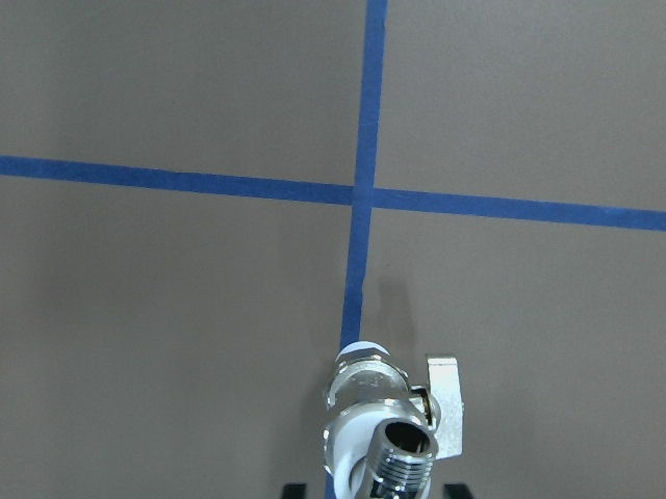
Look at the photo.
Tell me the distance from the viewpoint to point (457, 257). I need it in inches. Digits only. 9.9
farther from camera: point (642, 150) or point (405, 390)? point (642, 150)
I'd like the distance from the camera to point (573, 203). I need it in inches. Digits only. 9.7
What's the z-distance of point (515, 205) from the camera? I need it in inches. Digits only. 9.7
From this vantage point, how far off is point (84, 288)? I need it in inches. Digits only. 10.1
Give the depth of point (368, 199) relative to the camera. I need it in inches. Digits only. 9.8
